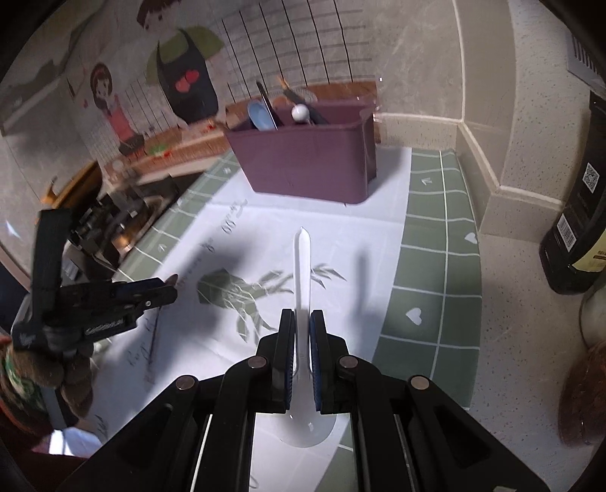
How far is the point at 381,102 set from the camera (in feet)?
1.021

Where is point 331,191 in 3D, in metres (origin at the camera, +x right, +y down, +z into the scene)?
(0.036, -0.080, 0.275)

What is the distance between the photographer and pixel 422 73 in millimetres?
241

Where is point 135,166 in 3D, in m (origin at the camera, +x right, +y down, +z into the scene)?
(-0.621, -0.339, 0.657)

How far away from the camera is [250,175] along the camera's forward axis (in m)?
0.321

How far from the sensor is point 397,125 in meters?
0.322

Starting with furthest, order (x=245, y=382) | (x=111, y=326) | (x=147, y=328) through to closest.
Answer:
(x=147, y=328), (x=111, y=326), (x=245, y=382)

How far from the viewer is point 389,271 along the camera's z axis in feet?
0.679

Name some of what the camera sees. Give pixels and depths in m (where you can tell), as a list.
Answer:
- purple utensil bin (307, 155): 0.246 m
- white spoon (303, 273)
- white cloth (356, 242): 0.238 m

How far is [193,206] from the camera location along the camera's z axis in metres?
0.361

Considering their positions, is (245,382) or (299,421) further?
(299,421)

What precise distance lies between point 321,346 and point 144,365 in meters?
0.235

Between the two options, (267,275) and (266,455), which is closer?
(266,455)

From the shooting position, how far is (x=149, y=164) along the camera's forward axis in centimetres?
62.2

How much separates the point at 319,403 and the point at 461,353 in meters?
0.136

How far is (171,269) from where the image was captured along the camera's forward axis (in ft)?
0.936

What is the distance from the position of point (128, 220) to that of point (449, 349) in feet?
1.760

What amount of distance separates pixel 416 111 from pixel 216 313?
415 mm
